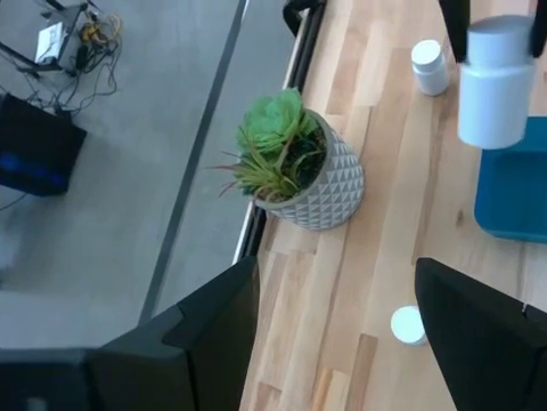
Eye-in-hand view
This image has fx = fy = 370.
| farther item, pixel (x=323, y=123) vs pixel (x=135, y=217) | pixel (x=135, y=217) |
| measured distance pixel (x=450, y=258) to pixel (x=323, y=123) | 0.2 meters |
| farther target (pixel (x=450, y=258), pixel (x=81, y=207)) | pixel (x=81, y=207) |
